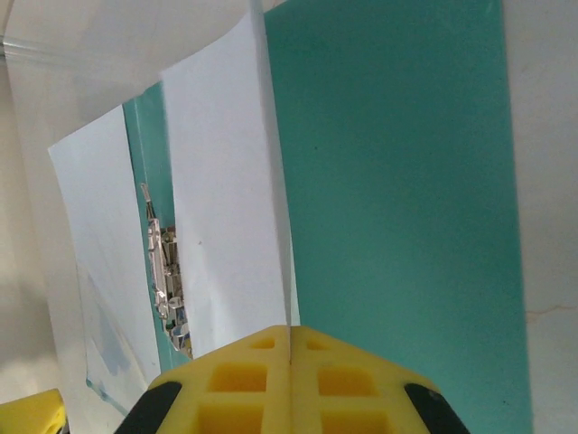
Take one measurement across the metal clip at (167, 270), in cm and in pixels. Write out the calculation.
Actual size ~ 1.9 cm
Endpoints: (152, 272), (179, 269)
Apparent size = sqrt((179 - 152)**2 + (272 - 269)**2) = 27 px
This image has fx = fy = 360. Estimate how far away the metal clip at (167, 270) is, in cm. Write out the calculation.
Depth = focal length * actual size / apparent size = 360 * 1.9 / 27 = 25.3 cm
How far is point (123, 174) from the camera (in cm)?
31.4
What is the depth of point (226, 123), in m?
0.205
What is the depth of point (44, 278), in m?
0.593
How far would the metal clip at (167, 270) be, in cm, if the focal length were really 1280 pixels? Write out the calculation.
Depth = focal length * actual size / apparent size = 1280 * 1.9 / 27 = 90.1 cm
